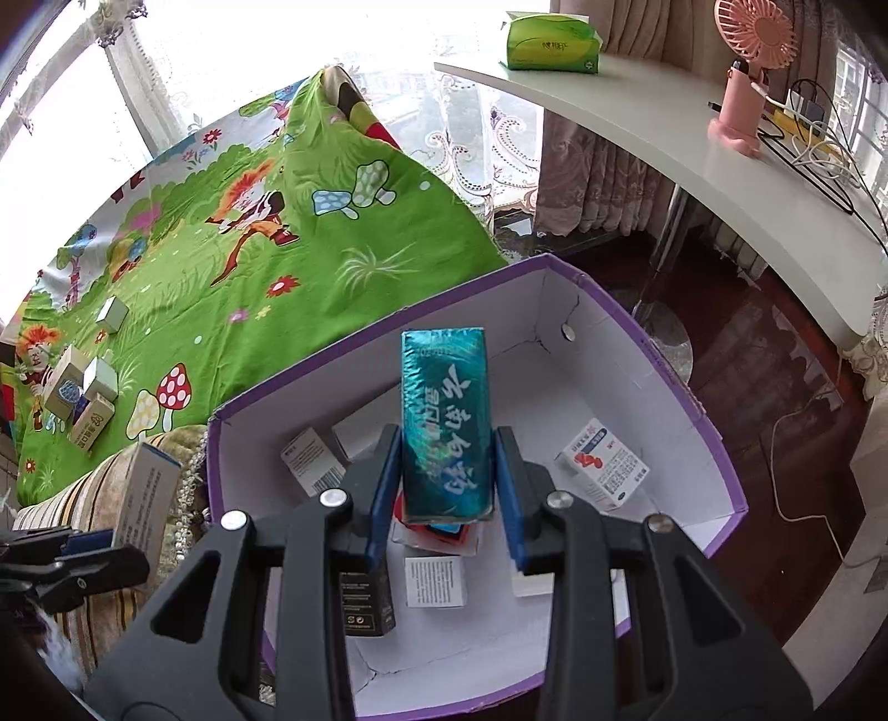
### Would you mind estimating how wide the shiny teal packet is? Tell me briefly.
The shiny teal packet has a width of 2.9 centimetres.

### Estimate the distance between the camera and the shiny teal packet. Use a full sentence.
The distance between the camera and the shiny teal packet comes out to 10.7 centimetres.

